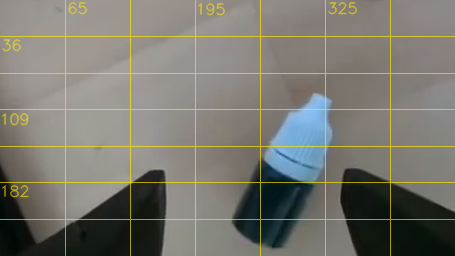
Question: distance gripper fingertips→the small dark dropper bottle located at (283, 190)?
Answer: 0.032 metres away.

